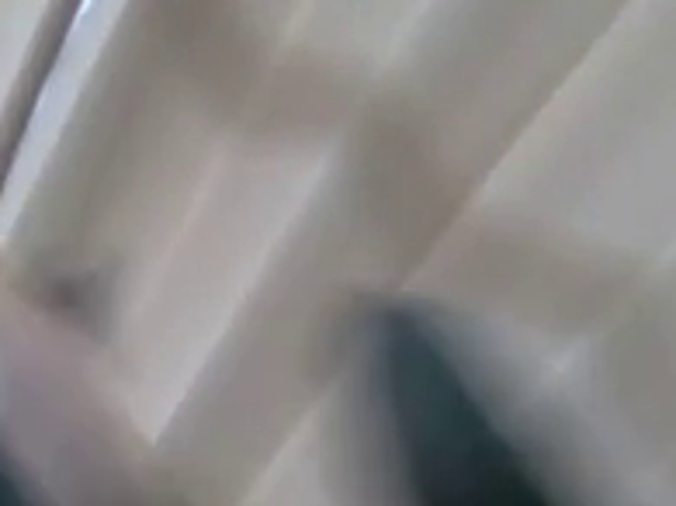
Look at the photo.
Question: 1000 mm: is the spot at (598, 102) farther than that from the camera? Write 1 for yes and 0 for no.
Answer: 0

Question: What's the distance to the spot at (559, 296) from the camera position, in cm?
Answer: roughly 59.9 cm

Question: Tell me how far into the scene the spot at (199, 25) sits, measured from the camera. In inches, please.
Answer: roughly 22.7 in

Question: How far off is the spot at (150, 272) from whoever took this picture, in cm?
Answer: roughly 67.1 cm

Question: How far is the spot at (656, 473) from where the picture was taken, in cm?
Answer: roughly 63.4 cm

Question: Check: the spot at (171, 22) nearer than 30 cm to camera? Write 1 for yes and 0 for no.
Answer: 0

